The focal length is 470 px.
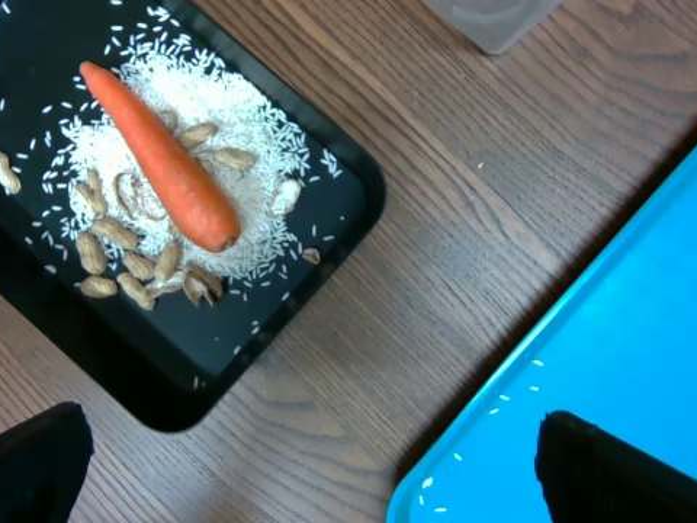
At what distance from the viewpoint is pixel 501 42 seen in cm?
25.8

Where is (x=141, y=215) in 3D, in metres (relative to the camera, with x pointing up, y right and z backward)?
(0.027, -0.121, -0.266)

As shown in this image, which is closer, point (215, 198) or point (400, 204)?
point (215, 198)

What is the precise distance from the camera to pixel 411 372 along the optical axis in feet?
0.913

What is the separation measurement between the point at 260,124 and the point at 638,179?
0.208 meters

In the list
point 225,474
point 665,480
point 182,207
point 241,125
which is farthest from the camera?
point 225,474

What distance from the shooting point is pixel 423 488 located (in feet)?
0.914

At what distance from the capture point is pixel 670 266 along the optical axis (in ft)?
0.867

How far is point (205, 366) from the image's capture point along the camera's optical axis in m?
0.280

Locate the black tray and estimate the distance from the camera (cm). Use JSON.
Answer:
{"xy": [286, 276], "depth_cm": 27.1}

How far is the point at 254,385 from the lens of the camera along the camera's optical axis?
282 mm

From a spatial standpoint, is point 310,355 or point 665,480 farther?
point 310,355

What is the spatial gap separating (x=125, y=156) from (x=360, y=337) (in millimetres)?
173

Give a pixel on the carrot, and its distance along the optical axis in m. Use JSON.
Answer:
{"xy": [161, 161], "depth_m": 0.236}

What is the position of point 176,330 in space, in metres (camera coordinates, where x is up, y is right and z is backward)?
(-0.042, -0.104, -0.277)

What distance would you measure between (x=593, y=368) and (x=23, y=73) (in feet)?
1.218

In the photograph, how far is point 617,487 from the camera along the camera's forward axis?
75 mm

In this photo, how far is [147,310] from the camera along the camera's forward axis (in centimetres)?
27.6

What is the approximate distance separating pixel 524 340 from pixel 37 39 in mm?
330
